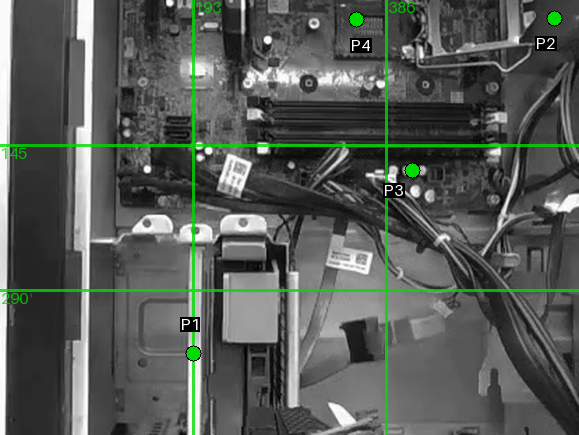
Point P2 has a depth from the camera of 32.4 cm.
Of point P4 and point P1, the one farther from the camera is point P4.
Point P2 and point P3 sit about 11.4 cm from each other.
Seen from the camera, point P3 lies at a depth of 35.7 cm.
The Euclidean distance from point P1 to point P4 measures 24.7 cm.
